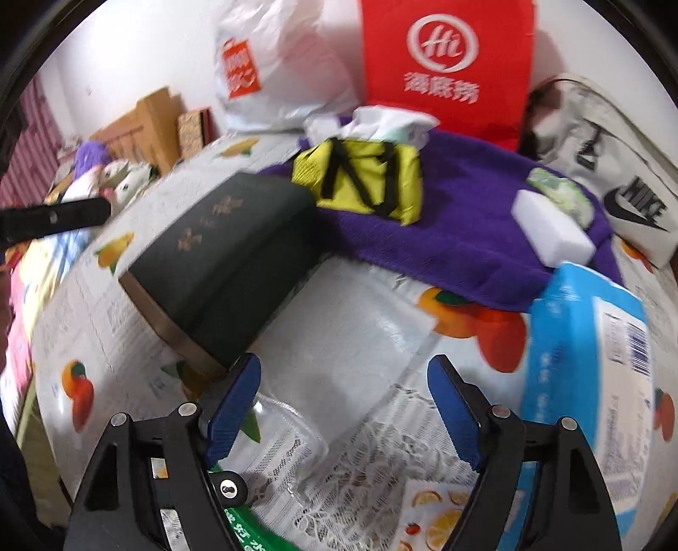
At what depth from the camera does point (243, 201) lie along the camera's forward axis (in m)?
0.143

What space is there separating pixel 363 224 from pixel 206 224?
9.7 centimetres

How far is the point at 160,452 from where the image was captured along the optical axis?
56 mm

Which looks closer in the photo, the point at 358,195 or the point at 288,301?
the point at 288,301

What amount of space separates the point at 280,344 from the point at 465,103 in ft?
1.120

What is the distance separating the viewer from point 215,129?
2.059 ft

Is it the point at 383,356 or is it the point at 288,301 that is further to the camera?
the point at 288,301

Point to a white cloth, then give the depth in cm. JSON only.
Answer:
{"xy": [382, 123], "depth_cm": 21.8}

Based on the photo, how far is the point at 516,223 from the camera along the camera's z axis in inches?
8.07

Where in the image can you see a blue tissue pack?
(593,352)

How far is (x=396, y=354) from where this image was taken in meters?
0.149

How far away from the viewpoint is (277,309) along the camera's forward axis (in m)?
0.171

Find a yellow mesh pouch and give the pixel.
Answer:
(360, 178)

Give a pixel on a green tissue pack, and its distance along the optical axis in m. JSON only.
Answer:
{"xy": [559, 191], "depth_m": 0.163}

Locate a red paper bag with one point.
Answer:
(445, 64)

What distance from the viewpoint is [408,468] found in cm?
10.9

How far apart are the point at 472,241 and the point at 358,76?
0.334m

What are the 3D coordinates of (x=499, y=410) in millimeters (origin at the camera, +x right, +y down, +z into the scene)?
(52, 41, 69)

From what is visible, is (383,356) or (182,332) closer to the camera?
(182,332)

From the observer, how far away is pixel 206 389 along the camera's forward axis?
0.138m

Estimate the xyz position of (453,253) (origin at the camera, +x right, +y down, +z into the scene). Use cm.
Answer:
(6.6, -2.1, 14.8)

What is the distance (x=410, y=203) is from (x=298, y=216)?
93 millimetres

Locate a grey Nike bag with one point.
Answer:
(615, 170)
